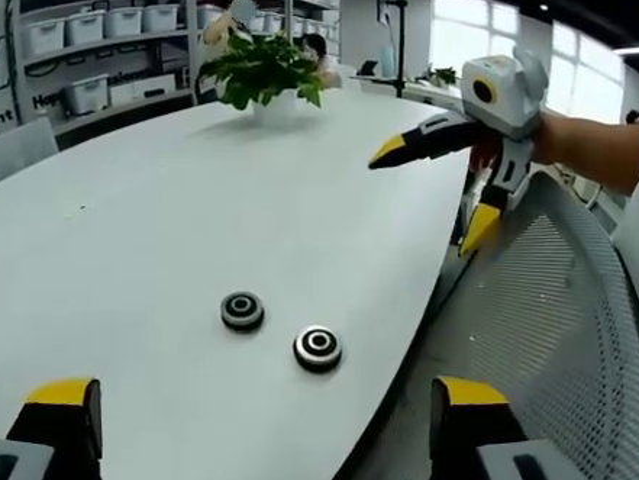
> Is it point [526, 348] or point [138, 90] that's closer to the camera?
Point [526, 348] is the nearer one.
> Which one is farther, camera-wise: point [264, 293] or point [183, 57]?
That would be point [183, 57].
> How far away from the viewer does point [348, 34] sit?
The camera is 454.7 cm from point [348, 34].
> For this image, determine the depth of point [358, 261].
39.1 cm.
